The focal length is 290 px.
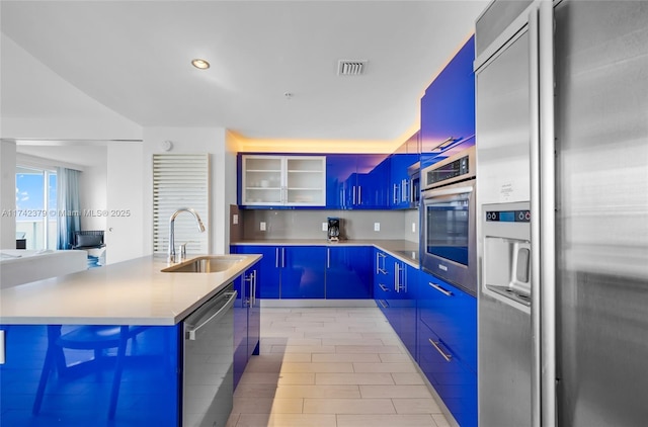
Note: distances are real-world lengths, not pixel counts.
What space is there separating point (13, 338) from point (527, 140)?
1.80 metres

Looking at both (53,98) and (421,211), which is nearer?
(421,211)

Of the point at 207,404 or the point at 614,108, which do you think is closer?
the point at 614,108

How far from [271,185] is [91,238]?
6.24m

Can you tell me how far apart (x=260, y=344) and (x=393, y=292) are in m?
1.39

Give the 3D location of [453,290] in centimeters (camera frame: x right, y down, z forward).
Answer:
(70, 42, 158)

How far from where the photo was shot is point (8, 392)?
1034mm

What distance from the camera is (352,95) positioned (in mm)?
2600

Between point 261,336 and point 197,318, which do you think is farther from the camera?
point 261,336

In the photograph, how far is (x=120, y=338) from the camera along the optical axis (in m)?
1.04

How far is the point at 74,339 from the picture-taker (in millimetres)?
1021

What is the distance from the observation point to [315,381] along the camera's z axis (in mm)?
2182

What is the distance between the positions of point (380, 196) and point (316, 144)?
1.24 m

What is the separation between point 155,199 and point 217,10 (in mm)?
2673

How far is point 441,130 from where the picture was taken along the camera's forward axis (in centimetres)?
175

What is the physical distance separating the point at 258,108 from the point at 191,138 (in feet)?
3.82

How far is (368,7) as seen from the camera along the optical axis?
1.53 m

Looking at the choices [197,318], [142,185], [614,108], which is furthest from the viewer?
[142,185]

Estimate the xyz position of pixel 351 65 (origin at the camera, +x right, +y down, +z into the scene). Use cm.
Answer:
(20, -105, 208)

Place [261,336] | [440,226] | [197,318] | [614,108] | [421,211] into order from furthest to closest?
[261,336] > [421,211] > [440,226] > [197,318] > [614,108]

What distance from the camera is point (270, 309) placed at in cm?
396

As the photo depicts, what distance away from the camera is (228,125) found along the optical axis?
11.6 feet

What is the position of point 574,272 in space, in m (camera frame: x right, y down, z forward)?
(0.58, 0.14, 0.68)
